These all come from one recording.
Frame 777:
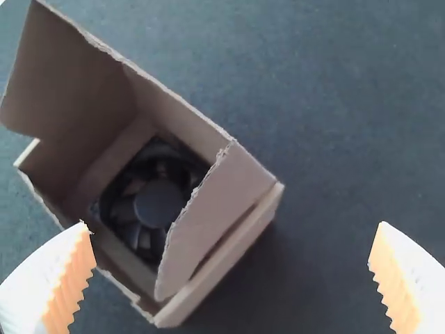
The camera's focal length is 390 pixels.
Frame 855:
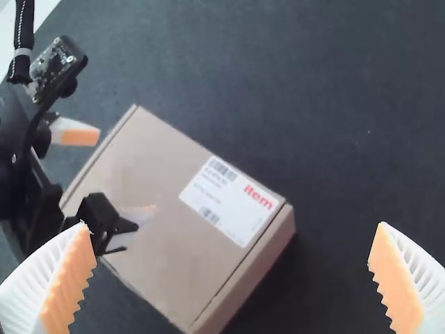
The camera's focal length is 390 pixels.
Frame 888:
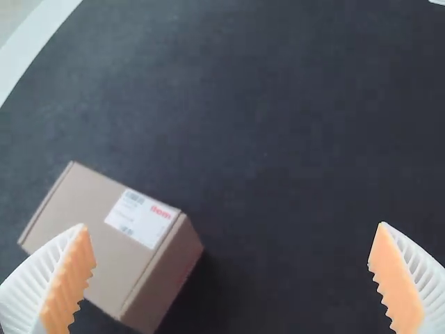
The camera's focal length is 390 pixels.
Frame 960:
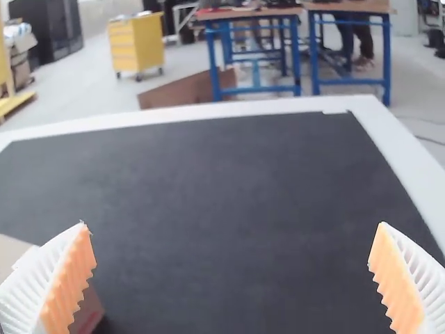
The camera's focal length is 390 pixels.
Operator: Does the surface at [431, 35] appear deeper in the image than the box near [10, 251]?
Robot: Yes
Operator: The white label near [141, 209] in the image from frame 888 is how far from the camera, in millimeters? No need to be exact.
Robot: 380mm
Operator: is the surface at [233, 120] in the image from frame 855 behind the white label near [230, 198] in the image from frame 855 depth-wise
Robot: Yes
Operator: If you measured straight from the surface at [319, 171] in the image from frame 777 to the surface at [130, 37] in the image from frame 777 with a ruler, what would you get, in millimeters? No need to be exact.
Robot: 272mm
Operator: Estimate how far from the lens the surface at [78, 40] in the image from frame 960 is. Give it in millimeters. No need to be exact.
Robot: 6835mm
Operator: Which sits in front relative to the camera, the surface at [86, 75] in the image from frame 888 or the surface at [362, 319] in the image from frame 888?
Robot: The surface at [362, 319] in the image from frame 888
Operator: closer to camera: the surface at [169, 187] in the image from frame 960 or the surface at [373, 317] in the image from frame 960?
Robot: The surface at [373, 317] in the image from frame 960
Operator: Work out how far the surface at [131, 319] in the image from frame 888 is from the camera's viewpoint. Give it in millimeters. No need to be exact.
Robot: 333mm
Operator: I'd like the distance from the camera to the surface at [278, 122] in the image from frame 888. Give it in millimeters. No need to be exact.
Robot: 533mm
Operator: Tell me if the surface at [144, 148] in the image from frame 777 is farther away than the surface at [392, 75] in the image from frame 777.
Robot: No
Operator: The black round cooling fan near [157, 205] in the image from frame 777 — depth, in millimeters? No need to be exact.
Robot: 326mm
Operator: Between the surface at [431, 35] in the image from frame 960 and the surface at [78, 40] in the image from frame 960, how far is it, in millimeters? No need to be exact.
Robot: 7171mm
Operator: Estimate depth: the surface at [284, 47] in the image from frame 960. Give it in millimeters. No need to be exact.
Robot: 4028mm
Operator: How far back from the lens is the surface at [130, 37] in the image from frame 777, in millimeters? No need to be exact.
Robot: 427mm
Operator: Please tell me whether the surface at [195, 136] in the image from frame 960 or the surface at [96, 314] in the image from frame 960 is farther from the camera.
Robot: The surface at [195, 136] in the image from frame 960
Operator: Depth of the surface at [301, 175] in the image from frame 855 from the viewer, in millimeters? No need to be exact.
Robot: 385mm
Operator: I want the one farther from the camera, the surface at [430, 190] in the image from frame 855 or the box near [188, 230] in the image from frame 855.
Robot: The surface at [430, 190] in the image from frame 855
